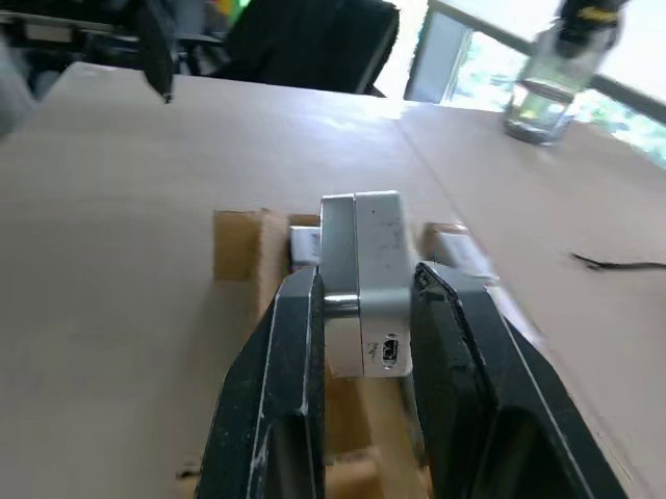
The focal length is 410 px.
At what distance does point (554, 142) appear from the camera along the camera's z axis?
0.58 meters

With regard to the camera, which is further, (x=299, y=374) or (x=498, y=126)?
(x=498, y=126)

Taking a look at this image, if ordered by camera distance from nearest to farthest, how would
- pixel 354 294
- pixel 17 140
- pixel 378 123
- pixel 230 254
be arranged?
pixel 354 294 < pixel 230 254 < pixel 17 140 < pixel 378 123

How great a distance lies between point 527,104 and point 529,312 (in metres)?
0.36

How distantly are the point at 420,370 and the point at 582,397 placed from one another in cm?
21.0

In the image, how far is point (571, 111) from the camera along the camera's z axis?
1.764ft

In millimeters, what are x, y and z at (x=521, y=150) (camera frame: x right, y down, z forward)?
(260, -130, 545)

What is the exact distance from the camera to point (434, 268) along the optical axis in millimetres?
94

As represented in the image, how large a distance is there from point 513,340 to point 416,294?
1.09 inches

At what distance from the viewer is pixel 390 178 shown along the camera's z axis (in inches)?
16.42

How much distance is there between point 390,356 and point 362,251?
0.096ft

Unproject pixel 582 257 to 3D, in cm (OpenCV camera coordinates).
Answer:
(22.0, 0.8, 35.1)

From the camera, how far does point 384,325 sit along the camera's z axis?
0.10m

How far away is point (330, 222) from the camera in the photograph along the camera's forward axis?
0.373 ft

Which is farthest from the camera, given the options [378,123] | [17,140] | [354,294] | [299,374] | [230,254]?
[378,123]

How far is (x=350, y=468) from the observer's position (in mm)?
134

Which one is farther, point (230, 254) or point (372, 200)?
point (230, 254)

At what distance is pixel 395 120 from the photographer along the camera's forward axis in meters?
0.55

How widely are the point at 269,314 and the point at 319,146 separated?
39.3 centimetres

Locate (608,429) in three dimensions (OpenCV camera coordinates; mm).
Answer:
(153, 99, 220)

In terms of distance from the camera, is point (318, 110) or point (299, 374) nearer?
point (299, 374)

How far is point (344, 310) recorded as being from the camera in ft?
0.32

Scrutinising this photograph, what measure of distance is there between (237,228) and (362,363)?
0.14 metres
